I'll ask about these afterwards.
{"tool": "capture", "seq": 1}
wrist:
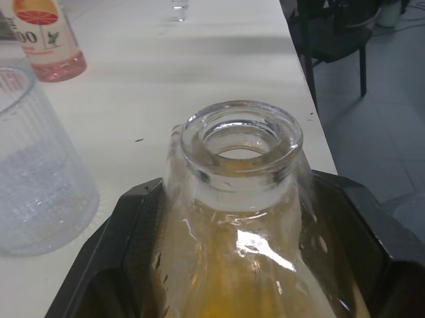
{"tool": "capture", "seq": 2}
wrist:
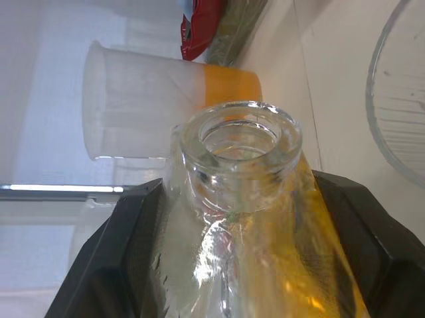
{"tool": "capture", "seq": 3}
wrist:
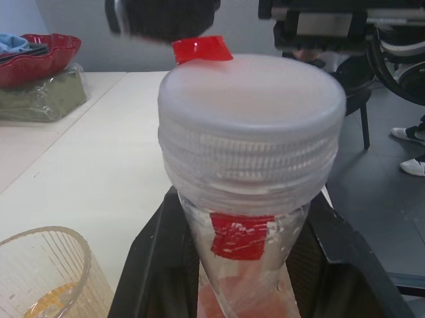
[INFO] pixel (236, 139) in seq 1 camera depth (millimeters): 94
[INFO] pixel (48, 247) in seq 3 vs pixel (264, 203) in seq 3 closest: pixel (264, 203) in seq 3
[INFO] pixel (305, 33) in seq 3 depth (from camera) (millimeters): 110
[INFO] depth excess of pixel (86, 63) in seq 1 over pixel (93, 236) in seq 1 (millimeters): 292
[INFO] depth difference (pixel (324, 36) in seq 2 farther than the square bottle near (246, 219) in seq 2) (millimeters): 181
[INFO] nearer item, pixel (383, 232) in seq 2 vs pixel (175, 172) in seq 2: pixel (383, 232) in seq 2
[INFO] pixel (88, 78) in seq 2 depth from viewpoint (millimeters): 340
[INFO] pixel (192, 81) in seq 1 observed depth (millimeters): 307
